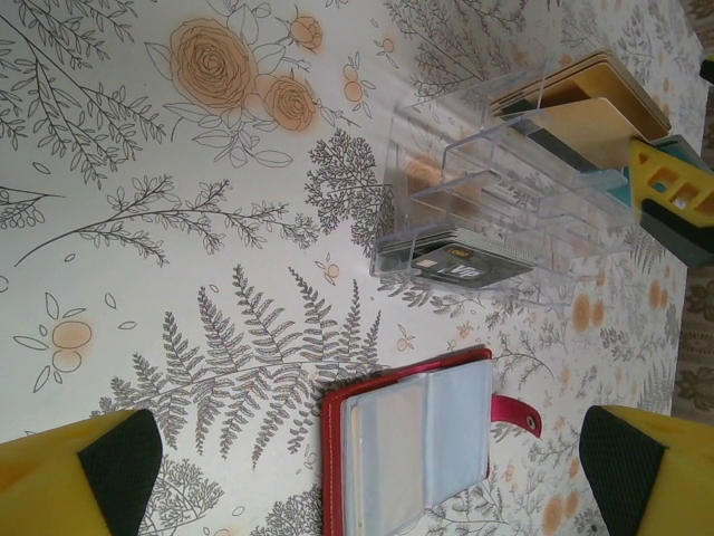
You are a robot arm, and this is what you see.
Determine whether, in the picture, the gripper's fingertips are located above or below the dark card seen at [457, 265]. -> below
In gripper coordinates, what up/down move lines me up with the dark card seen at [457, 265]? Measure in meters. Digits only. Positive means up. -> -0.040
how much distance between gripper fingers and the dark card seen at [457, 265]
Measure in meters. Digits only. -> 0.179
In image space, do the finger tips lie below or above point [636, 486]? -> above
